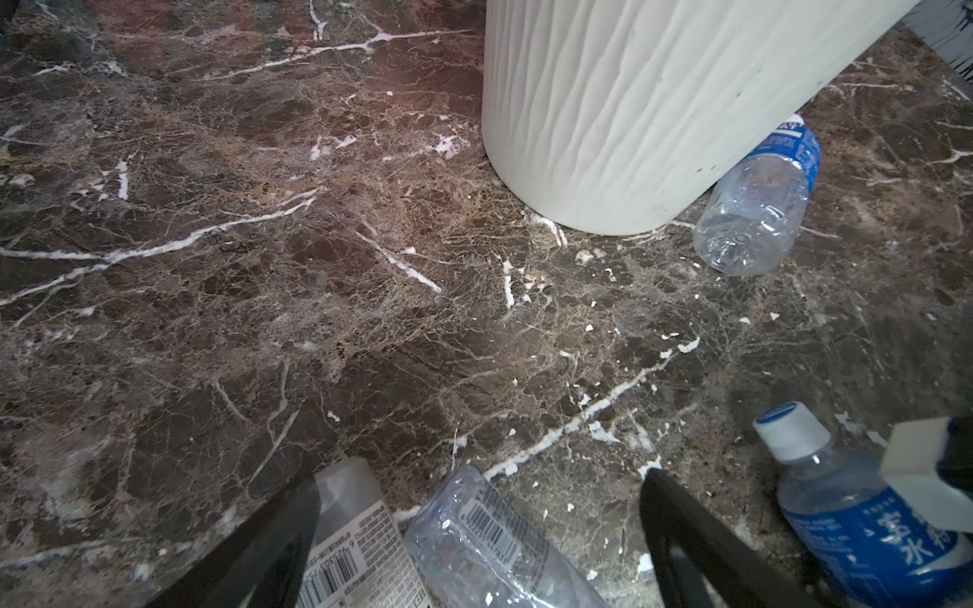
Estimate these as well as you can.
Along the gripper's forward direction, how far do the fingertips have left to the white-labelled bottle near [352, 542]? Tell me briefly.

1.1 inches ahead.

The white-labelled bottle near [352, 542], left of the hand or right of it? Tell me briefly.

The white-labelled bottle near [352, 542]? left.

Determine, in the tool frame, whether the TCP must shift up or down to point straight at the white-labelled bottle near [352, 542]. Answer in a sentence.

You'd move down.

